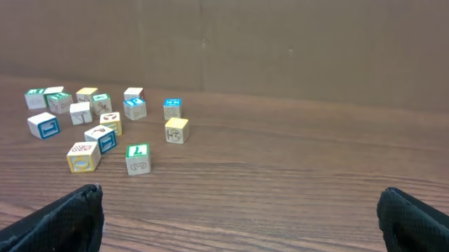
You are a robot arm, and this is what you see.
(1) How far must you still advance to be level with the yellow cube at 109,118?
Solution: 32.6 cm
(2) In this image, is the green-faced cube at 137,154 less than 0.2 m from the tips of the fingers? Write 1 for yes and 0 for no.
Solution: 0
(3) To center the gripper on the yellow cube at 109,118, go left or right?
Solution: left
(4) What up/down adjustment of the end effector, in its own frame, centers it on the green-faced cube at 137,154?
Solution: down: 14.9 cm
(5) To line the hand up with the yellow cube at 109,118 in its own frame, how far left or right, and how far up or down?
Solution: left: 23.3 cm and down: 14.5 cm
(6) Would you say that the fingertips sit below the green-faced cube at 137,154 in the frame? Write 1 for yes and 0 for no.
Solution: 1
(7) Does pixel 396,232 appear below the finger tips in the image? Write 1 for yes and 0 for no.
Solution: 1
